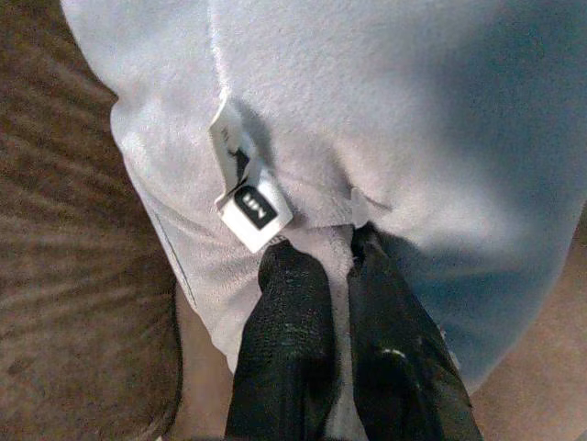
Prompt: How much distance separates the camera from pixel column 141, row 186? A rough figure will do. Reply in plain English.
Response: Approximately 112 millimeters.

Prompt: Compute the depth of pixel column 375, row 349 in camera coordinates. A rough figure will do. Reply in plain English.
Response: Its depth is about 60 millimeters.

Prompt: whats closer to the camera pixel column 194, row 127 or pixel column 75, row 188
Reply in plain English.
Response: Closer: pixel column 194, row 127

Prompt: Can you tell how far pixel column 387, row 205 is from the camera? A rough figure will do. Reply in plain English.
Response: The camera is 84 millimeters from pixel column 387, row 205.

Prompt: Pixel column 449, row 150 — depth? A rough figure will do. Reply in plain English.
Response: I'd say 73 millimeters.

